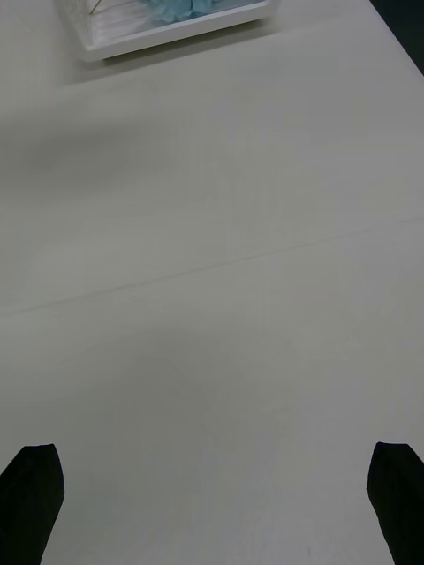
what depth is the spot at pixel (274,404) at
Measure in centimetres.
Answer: ~35.9 cm.
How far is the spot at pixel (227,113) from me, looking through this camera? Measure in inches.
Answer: ~21.4 in.
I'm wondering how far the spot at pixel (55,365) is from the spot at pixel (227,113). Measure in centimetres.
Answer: ~44.2 cm.
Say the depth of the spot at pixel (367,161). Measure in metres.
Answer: ~0.471 m.
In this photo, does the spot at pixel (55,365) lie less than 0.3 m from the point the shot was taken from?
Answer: Nope.
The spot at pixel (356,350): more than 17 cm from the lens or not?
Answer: Yep.
